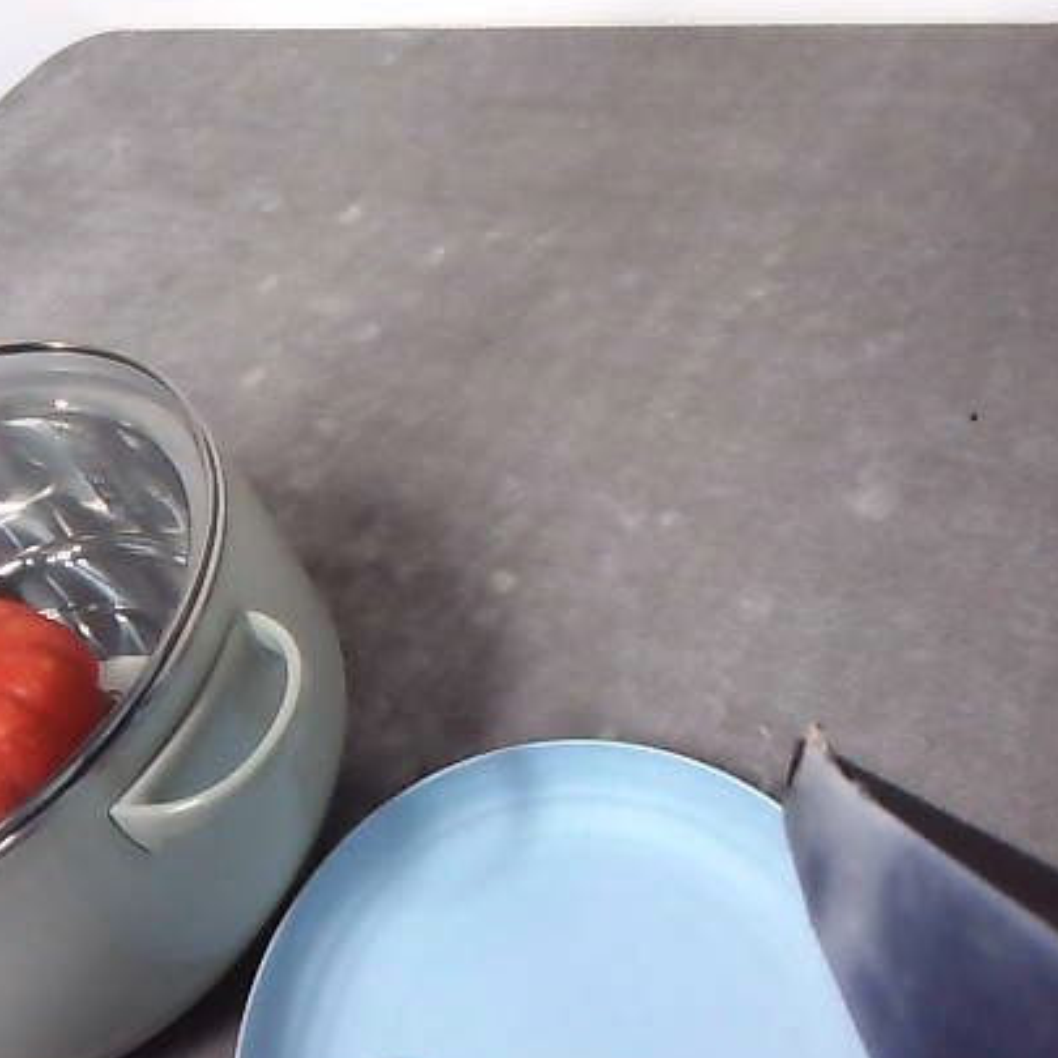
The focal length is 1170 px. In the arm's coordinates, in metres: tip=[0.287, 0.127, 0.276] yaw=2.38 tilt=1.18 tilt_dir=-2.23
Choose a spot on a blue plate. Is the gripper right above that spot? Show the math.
Blue plate: at (560, 931)
Spot straight below the gripper: below the picture
Error right in the picture ≈ 0.021 m
Error up in the picture ≈ -0.035 m (measured parallel to the ground, though from here the point appears above the landing spot)
Picture right, in the arm's axes = (cos(yaw), sin(yaw)) = (cos(2.38), sin(2.38)) = (-0.724, 0.690)
Picture up, in the arm's axes = (-sin(yaw), cos(yaw)) = (-0.690, -0.724)
Move = error right × picture right + error up × picture up = 0.021 × (-0.724, 0.690) + (-0.035) × (-0.690, -0.724) = (0.009, 0.040) m
New position = tip + move = (0.287, 0.127) + (0.009, 0.040) = (0.296, 0.167) m
Length of the move = √(0.009² + 0.040²) = 0.041 m
Lined up (within 0.02 m)? 0.041 ≥ 0.02, so no
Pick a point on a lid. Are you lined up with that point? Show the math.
Lid: at (66, 474)
Spot straight below the gripper: below the picture
Error right in the picture ≈ -0.168 m
Error up in the picture ≈ 0.278 m
Picture right, in the arm's axes = (cos(yaw), sin(yaw)) = (cos(2.38), sin(2.38)) = (-0.724, 0.690)
Picture up, in the arm's axes = (-sin(yaw), cos(yaw)) = (-0.690, -0.724)
Move = error right × picture right + error up × picture up = -0.168 × (-0.724, 0.690) + 0.278 × (-0.690, -0.724) = (-0.070, -0.317) m
New position = tip + move = (0.287, 0.127) + (-0.070, -0.317) = (0.217, -0.190) m
Length of the move = √((-0.070)² + (-0.317)²) = 0.325 m
Lined up (within 0.02 m)? 0.325 ≥ 0.02, so no
